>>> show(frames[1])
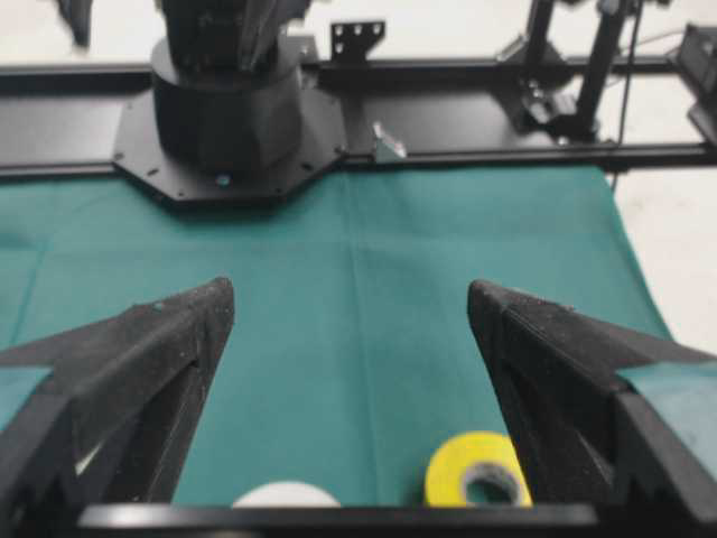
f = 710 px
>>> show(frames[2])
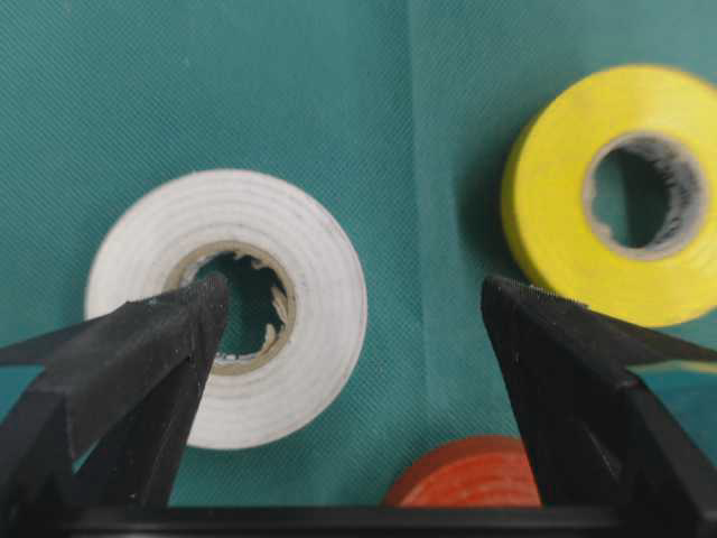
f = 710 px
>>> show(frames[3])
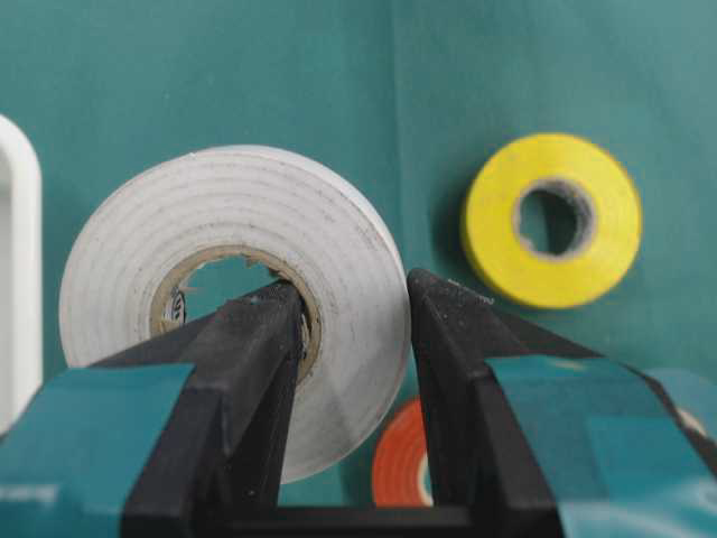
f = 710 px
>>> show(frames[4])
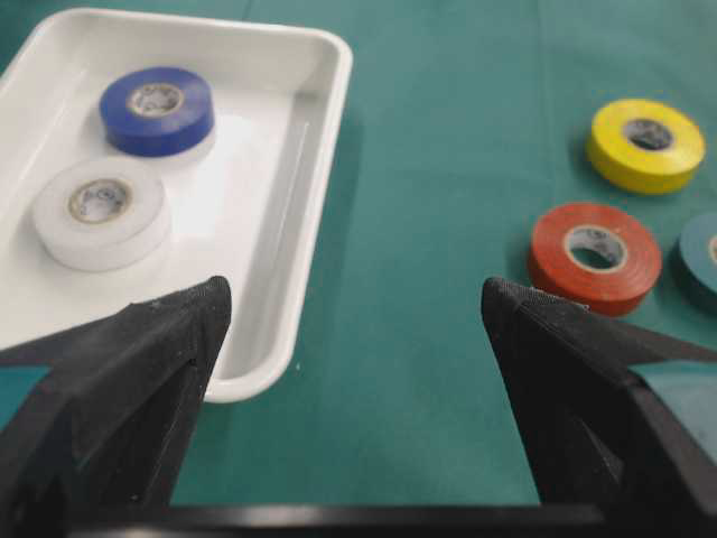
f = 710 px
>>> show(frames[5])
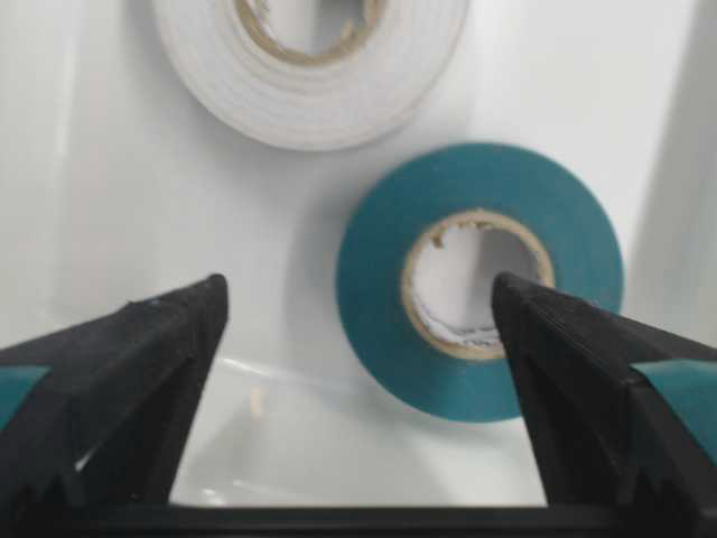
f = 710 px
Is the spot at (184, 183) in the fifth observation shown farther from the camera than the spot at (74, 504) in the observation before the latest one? yes
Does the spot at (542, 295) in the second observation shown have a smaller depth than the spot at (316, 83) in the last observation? yes
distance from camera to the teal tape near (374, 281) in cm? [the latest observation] 17.7
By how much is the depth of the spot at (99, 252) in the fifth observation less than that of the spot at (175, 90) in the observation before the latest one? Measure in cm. 28.6
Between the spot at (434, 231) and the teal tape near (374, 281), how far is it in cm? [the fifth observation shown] 1.9
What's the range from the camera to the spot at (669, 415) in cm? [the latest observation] 9.0
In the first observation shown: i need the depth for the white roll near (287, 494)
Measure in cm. 40.1
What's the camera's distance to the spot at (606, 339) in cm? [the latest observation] 11.5
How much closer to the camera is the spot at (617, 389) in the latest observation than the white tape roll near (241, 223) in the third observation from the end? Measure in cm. 4.1
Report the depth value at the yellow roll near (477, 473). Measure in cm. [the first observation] 42.7
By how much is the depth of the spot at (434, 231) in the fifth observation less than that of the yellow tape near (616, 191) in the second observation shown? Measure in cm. 4.6
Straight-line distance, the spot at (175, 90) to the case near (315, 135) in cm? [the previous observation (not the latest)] 10.6
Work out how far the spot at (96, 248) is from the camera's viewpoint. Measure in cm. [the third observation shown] 14.2
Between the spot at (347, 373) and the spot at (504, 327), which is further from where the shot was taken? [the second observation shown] spot at (347, 373)
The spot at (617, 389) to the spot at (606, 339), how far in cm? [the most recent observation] 1.6
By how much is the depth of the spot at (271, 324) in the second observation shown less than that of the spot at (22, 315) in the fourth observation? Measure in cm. 18.4
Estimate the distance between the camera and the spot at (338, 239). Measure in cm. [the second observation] 19.7
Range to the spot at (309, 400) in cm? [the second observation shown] 19.6
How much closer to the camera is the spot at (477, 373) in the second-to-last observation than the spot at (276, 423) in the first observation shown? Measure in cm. 7.1
